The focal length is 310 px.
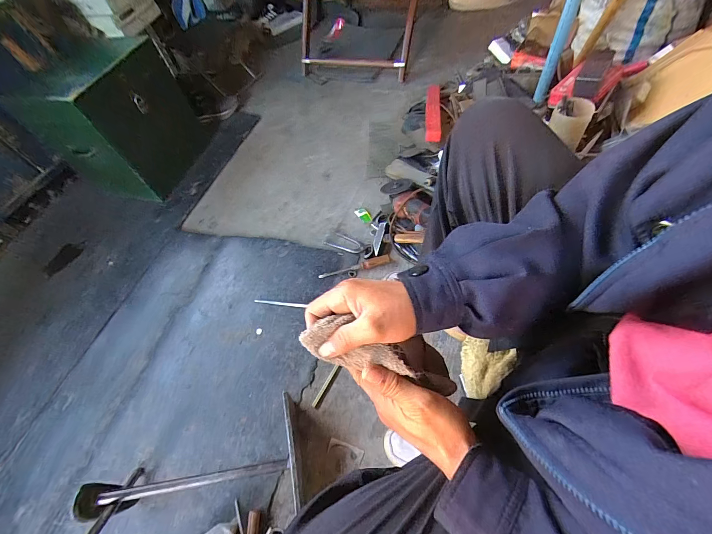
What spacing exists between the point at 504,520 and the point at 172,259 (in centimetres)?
100.9

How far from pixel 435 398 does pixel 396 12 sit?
1439 mm

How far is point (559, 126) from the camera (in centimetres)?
66.4

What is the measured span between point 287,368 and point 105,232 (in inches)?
31.18

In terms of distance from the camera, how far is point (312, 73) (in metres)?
1.312

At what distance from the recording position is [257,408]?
2.304 feet

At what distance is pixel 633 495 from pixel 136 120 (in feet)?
4.019

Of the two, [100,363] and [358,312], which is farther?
[100,363]

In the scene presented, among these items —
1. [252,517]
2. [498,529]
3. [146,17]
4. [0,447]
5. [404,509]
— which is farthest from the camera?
[146,17]

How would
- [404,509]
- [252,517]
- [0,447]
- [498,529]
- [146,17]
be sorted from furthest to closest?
[146,17] > [0,447] > [252,517] > [404,509] > [498,529]

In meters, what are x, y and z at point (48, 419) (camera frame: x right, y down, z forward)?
(-0.706, 0.349, 0.712)

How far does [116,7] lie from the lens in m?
0.970

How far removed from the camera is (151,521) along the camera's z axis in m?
0.606

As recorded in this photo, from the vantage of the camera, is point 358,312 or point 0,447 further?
point 0,447

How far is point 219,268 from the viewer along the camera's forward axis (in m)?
0.923

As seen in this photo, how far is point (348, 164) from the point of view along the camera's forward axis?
113.5cm

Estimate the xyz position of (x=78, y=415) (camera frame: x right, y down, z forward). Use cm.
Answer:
(-64.3, 34.3, 71.8)

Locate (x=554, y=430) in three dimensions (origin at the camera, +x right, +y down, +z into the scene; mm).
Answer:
(123, 101, 193)

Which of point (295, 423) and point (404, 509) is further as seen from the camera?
point (295, 423)

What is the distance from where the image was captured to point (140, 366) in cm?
78.2

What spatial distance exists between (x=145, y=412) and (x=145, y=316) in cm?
25.8

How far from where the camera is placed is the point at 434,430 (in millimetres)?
277

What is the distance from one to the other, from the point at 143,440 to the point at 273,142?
1017mm
